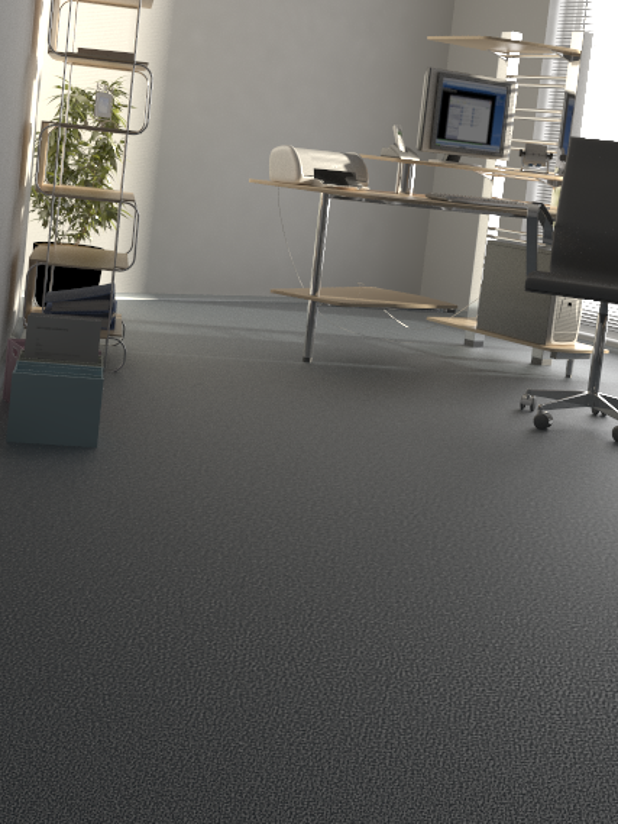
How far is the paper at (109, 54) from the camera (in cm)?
495.0
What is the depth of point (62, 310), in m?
4.89
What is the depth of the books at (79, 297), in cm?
492.3
